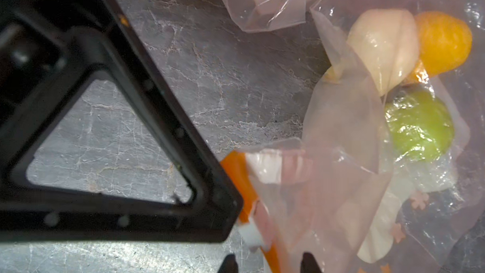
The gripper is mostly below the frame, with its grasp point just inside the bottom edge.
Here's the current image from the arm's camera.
Along the tool's pointing axis, how far past the tip is the zip-top bag at (476,174) in millimetres? Answer: 243 millimeters.
Please estimate the fingertips' distance from the orange fruit at (443,40). (Unit: millimetres) Answer: 302 millimeters.
How far sideways must you move the gripper to be aligned with the zip-top bag at (476,174) in millimetres? Answer: 291 millimeters to the right.
